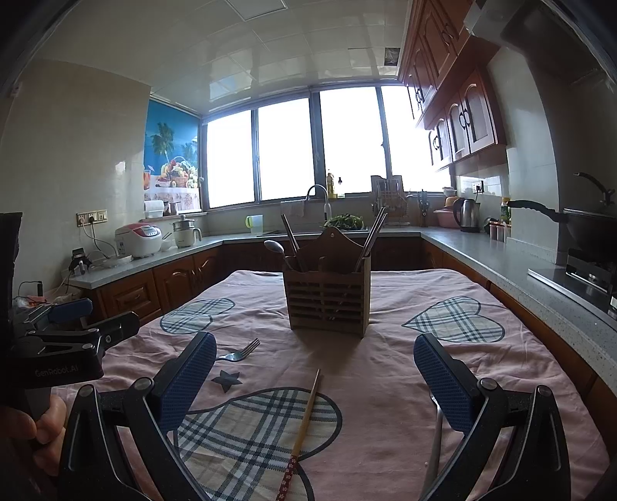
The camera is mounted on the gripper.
Question: Tell me the depth offset from the metal handle seen at (436, 443) to the wooden chopstick seen at (303, 426).
Answer: Estimated 5.3 centimeters.

Question: Estimate the distance that separates the metal handle seen at (436, 443) and the wooden chopstick seen at (303, 426).
Answer: My estimate is 14.0 centimeters.

Question: For the point at (443, 374) and the point at (123, 199), whose distance to the camera is larger?
Answer: The point at (123, 199), it's more distant.

Question: Could you estimate how far the point at (146, 194) is from the camera?
Answer: About 162.7 centimeters from the camera.

